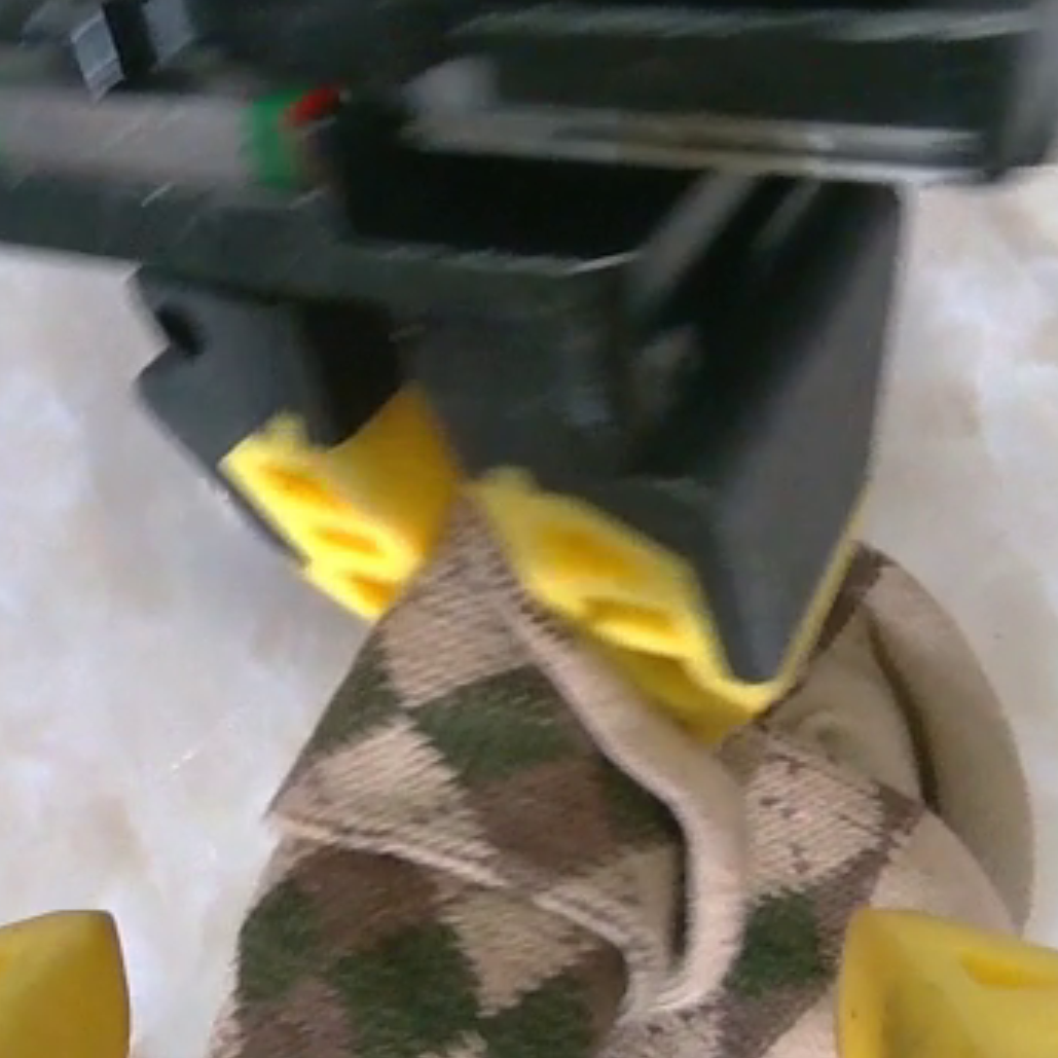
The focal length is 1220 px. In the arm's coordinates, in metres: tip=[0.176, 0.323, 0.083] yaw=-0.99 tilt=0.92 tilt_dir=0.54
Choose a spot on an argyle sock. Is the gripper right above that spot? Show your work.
Argyle sock: pixel (522, 967)
Going straight down, the gripper lands at: (467, 1006)
Error right in the picture ≈ 0.006 m
Error up in the picture ≈ 0.003 m
Picture right, in the arm's axes = (cos(yaw), sin(yaw)) = (cos(-0.99), sin(-0.99)) = (0.549, -0.836)
Picture up, in the arm's axes = (-sin(yaw), cos(yaw)) = (0.836, 0.549)
Move = error right × picture right + error up × picture up = 0.006 × (0.549, -0.836) + 0.003 × (0.836, 0.549) = (0.006, -0.003) m
New position = tip + move = (0.176, 0.323) + (0.006, -0.003) = (0.182, 0.320) m
Distance to move = √(0.006² + (-0.003)²) = 0.007 m
Lined up (within 0.02 m)? 0.007 < 0.02, so yes
